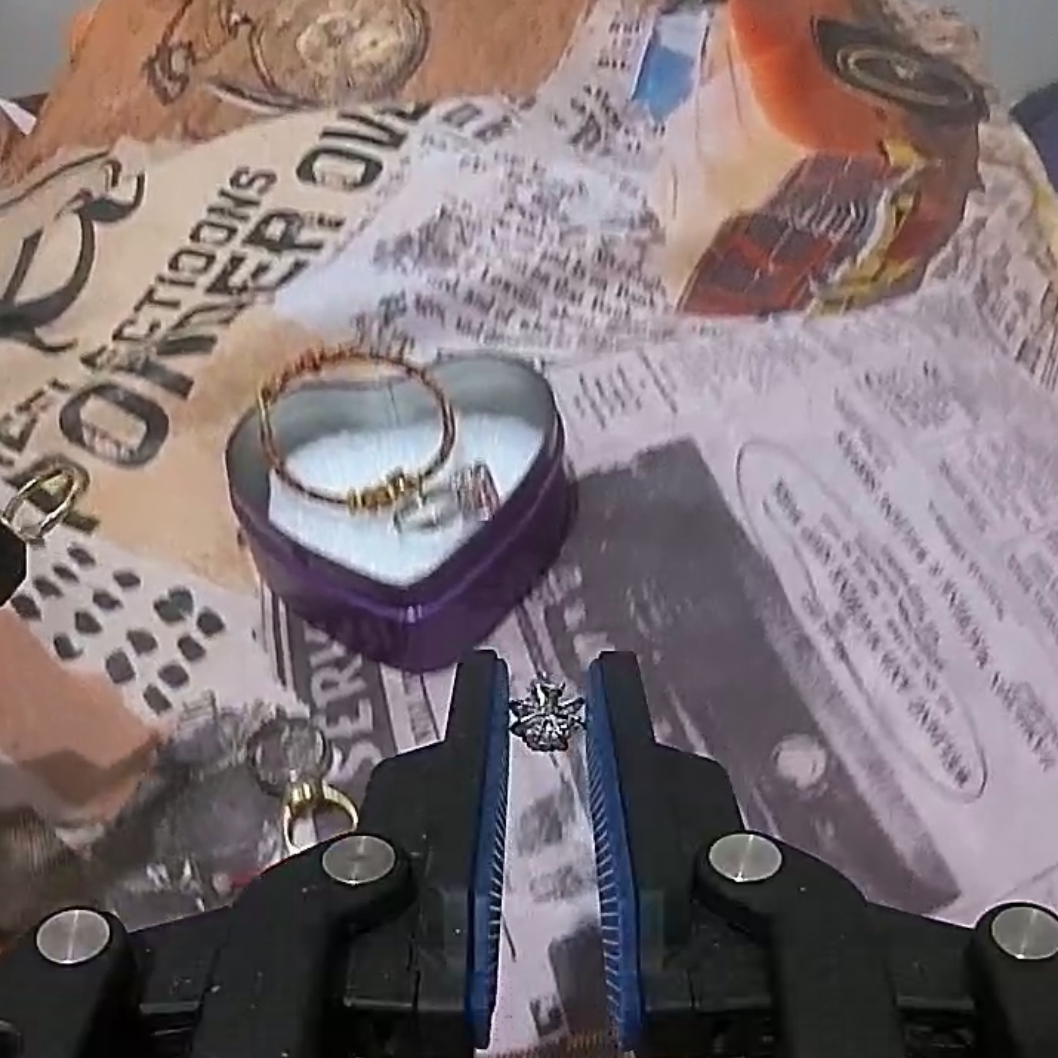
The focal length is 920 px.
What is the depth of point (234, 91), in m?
0.563
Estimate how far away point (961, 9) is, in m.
1.236
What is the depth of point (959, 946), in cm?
6.7
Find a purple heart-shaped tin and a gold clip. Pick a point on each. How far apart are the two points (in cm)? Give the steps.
Purple heart-shaped tin: at (410, 583), depth ~ 21.8 cm
Gold clip: at (317, 802), depth ~ 20.7 cm
Offset in the image plane ~ 5.8 cm
Depth offset = 21.8 - 20.7 = 1.1 cm
Total distance = sqrt(offset in the image plane**2 + depth offset**2) = sqrt(5.8**2 + 1.1**2) = 5.9 cm
